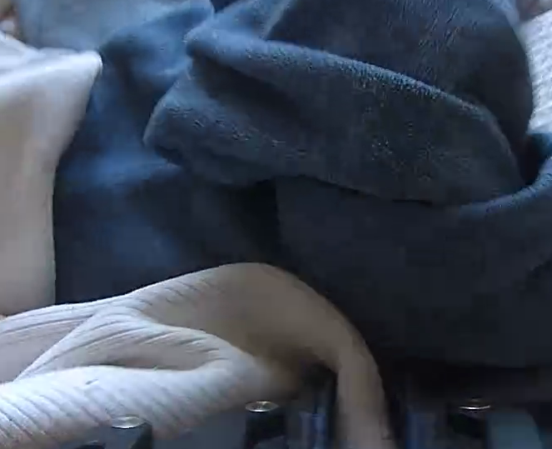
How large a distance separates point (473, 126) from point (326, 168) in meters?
0.033

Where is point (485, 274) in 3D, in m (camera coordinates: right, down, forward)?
(0.044, 0.011, 0.125)

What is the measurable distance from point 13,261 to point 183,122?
6.6 centimetres

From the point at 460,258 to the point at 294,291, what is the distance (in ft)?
0.116

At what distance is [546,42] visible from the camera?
0.279 m

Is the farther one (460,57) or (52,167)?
(52,167)

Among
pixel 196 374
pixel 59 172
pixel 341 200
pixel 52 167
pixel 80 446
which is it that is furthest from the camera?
pixel 59 172

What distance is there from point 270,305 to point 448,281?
0.038 meters

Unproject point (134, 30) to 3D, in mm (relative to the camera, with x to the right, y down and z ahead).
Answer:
(-56, -74, 229)

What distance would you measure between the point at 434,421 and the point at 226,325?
46 millimetres

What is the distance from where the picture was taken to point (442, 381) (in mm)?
137

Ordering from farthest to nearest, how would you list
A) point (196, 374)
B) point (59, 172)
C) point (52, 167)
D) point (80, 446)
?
point (59, 172)
point (52, 167)
point (196, 374)
point (80, 446)

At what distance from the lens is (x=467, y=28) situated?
0.133m

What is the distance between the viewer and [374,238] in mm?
133

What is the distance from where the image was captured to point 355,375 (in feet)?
0.400

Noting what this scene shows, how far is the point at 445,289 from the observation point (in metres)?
0.129

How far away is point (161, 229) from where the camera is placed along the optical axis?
0.181 m

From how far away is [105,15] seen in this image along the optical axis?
0.245m

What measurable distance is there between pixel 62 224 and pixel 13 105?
0.043 meters

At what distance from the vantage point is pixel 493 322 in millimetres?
130

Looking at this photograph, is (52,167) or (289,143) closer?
(289,143)

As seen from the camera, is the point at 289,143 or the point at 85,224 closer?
the point at 289,143

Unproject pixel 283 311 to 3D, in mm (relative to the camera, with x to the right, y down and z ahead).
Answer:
(1, 17, 124)
